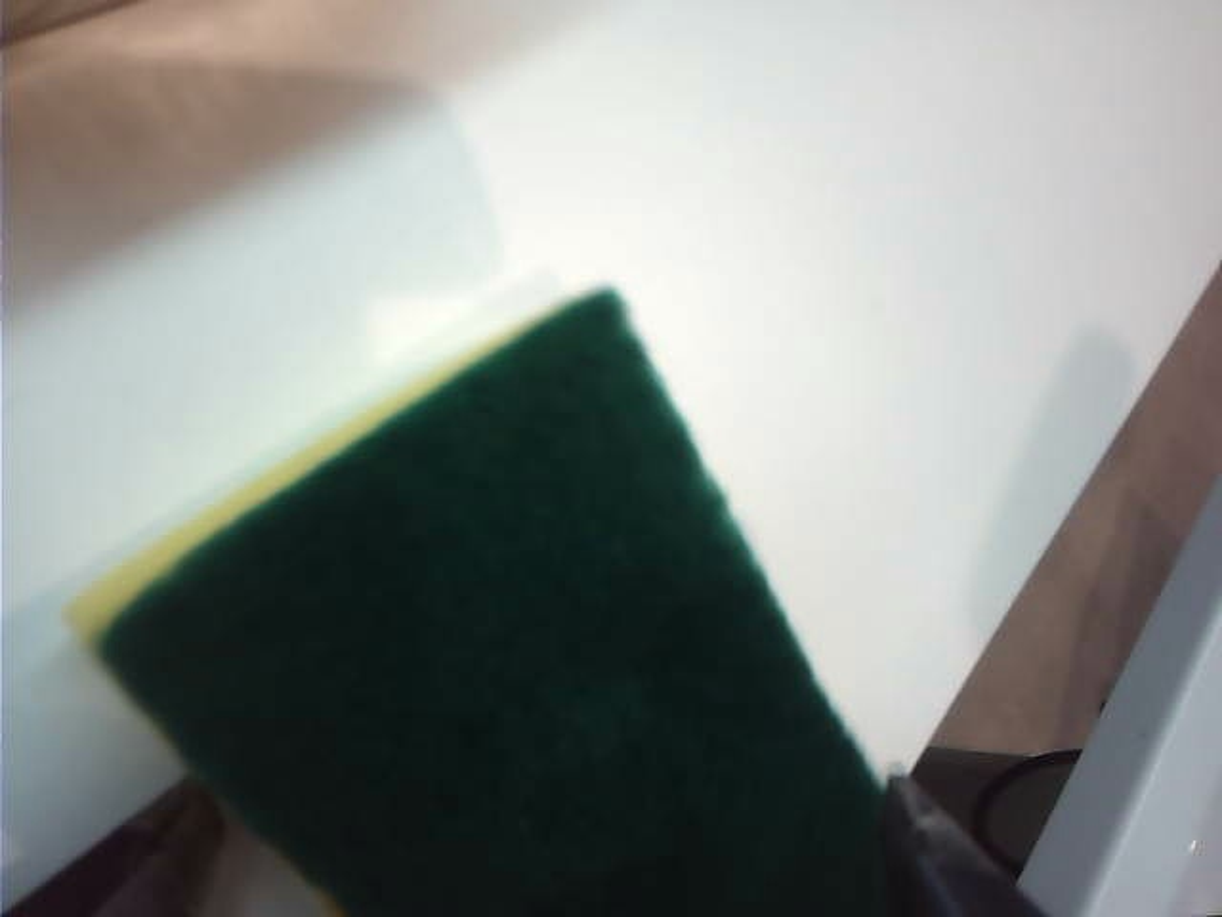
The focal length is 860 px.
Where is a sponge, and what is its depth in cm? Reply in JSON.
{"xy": [485, 667], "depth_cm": 12.1}
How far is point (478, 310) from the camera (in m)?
0.129
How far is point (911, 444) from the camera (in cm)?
18.2
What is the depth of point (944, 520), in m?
0.186
